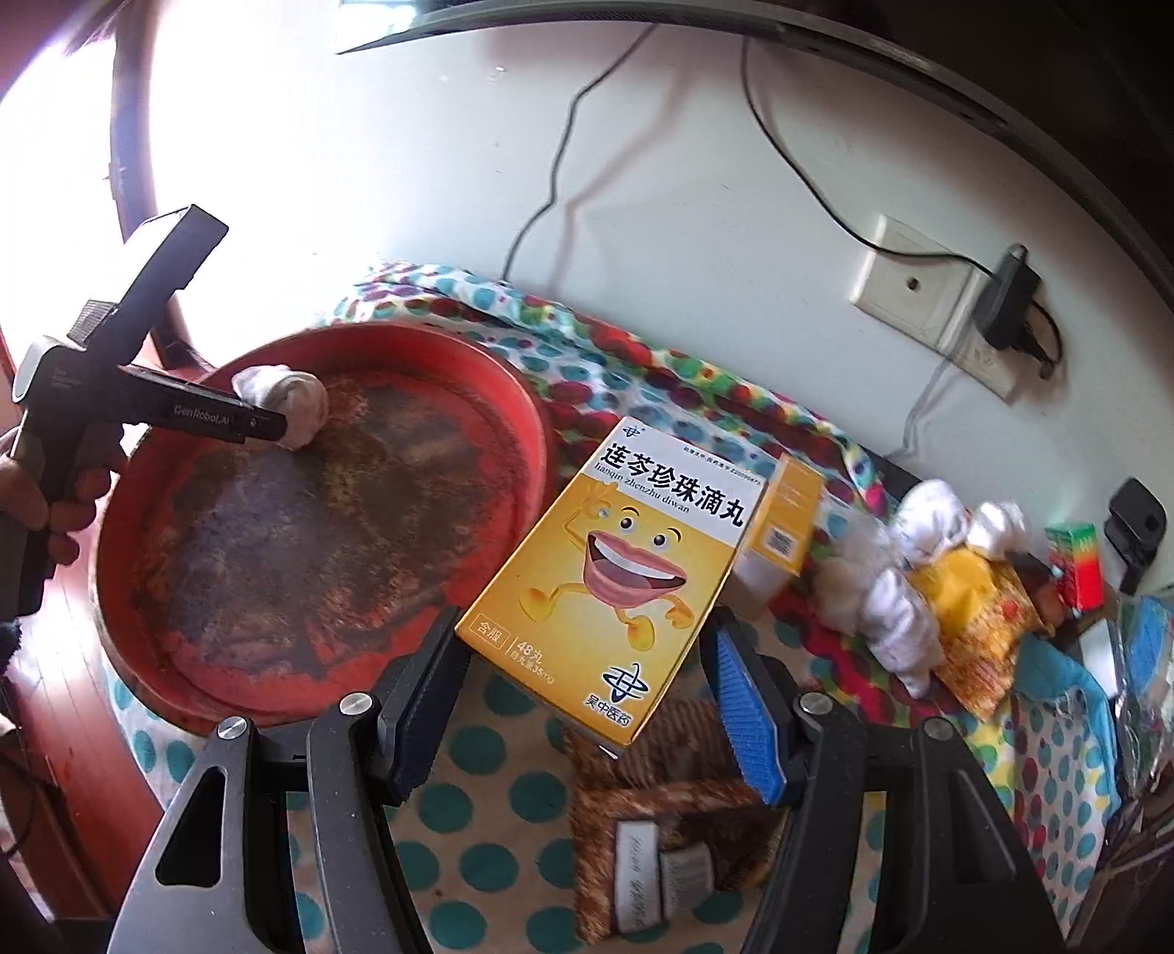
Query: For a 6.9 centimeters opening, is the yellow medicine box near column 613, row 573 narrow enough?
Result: Yep.
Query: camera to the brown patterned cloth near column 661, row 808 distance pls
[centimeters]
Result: 13 centimeters.
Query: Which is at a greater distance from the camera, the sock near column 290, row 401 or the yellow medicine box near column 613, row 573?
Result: The sock.
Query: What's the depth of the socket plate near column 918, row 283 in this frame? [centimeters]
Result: 25 centimeters.
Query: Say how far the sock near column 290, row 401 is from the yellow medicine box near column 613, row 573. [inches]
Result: 10 inches.
